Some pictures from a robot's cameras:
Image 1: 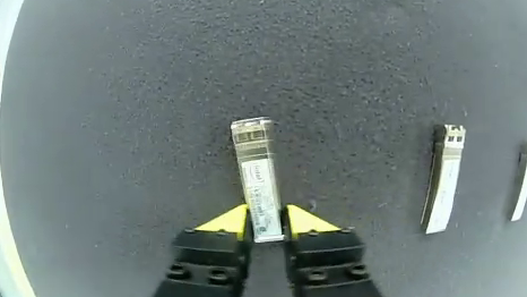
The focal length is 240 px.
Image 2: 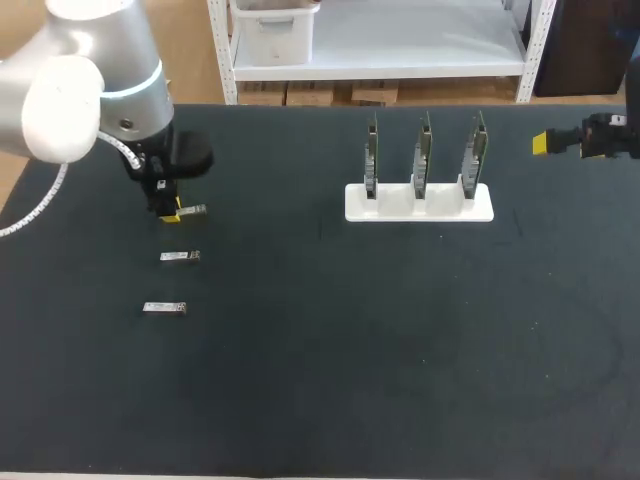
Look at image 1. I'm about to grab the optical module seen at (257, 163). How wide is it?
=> Something like 1.5 cm.
